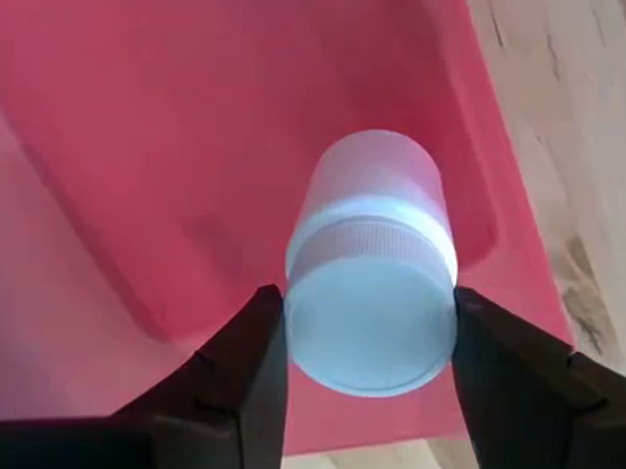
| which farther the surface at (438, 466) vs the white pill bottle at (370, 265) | the surface at (438, 466) |
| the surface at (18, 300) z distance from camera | 0.192 meters |
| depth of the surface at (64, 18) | 0.184 meters |
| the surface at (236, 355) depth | 0.075 meters |
